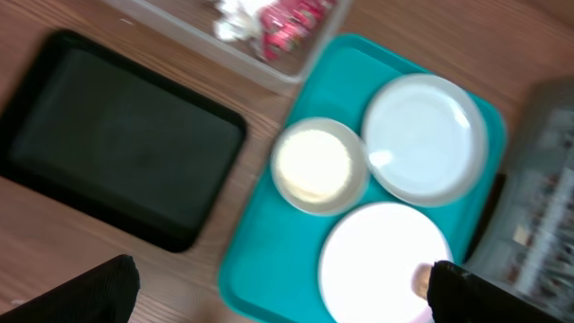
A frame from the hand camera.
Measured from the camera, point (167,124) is 40.5 centimeters away.
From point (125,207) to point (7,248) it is 14.7 centimeters.
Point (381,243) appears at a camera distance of 43.0 centimeters.
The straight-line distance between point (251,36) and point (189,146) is 16.9 centimeters.
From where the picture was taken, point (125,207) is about 39.2 centimeters away.
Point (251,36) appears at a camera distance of 41.5 centimeters.
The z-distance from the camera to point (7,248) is 37.3 centimeters.
